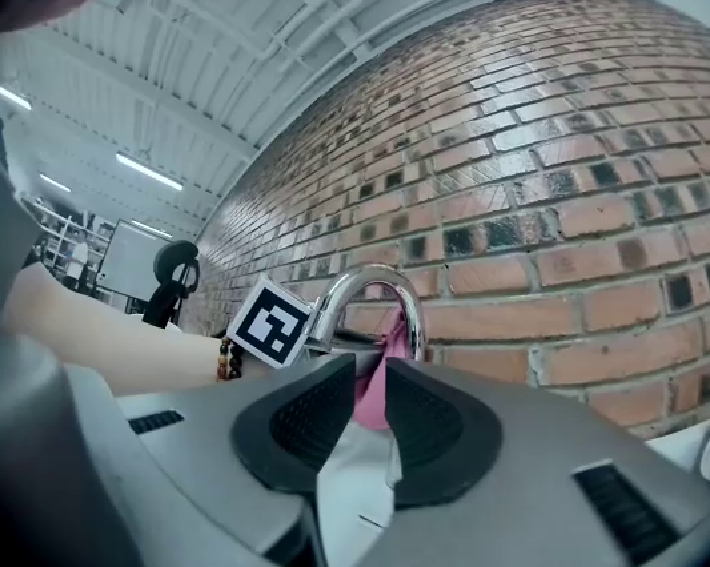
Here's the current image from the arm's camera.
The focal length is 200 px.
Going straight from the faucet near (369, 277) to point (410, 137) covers 42.6 cm.
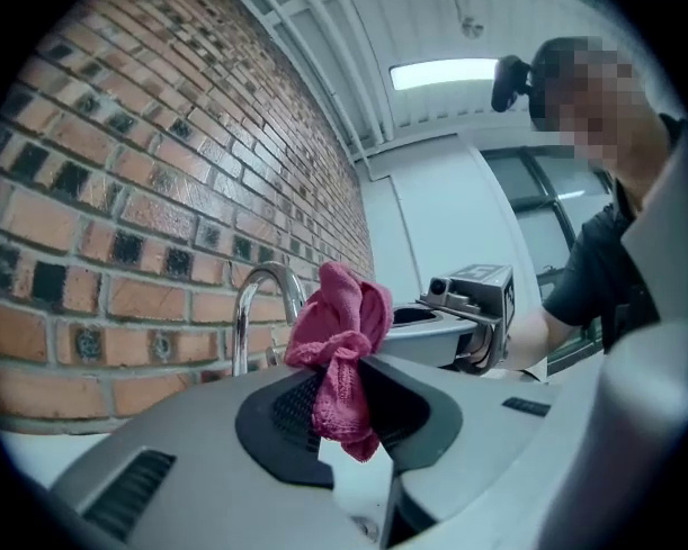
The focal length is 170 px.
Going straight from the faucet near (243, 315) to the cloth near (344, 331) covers 17.8 cm.
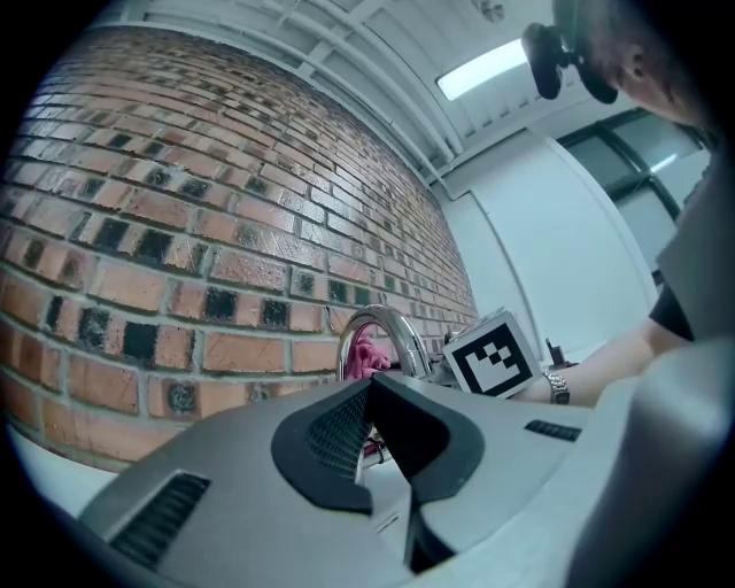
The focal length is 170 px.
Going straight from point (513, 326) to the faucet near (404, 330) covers 9.1 cm.
